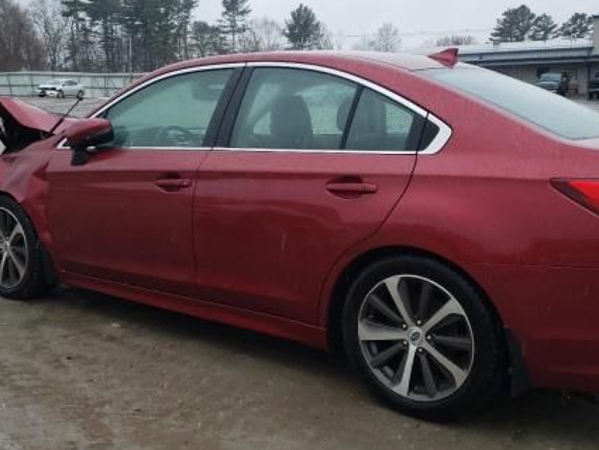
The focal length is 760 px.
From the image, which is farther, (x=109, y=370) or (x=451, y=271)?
(x=109, y=370)

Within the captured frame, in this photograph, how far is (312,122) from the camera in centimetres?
361

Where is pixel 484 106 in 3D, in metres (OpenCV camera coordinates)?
(0.77, -0.50, 3.16)

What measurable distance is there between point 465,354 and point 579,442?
580 mm

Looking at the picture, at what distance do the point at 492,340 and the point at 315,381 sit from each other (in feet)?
3.44

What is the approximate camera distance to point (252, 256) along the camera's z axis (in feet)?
11.9

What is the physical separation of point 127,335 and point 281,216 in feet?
4.63

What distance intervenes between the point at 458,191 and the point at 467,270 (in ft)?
1.03

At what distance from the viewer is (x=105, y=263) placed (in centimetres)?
438

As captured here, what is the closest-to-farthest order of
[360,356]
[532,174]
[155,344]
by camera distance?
[532,174]
[360,356]
[155,344]

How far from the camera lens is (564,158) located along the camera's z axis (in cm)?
284

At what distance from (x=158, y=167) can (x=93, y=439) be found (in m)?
1.47

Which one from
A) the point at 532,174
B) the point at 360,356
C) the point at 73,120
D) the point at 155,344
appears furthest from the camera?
the point at 73,120

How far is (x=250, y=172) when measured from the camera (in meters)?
3.65

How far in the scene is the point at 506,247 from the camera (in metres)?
2.87

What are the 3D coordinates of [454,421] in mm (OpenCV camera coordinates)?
(655, 827, 3207)

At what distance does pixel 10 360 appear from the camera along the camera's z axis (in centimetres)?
400

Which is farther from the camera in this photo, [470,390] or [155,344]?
[155,344]

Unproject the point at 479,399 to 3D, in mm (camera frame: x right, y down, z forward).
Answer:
(742, 719, 3120)

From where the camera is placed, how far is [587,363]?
2824 millimetres

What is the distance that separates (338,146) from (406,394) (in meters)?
1.13

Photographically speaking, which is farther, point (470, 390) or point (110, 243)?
point (110, 243)

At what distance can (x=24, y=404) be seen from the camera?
3480mm
